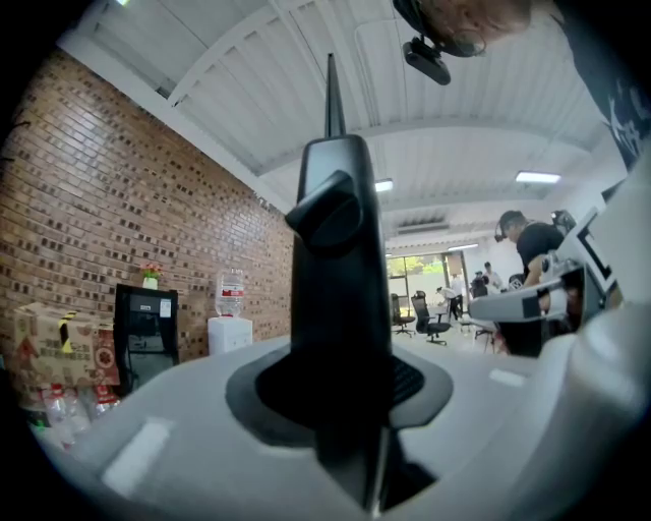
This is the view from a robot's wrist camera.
Q1. Distance of pixel (194, 227) from the lens? Report lengths in meters.
A1. 1.03 m.

Q2. Tell me if pixel (381, 199) is beyond 6 m from the camera. Yes or no?
A2. No.

Q3. Checking: how far is pixel (248, 319) from my camera right now? Report lengths in meters.
A3. 1.48 m.

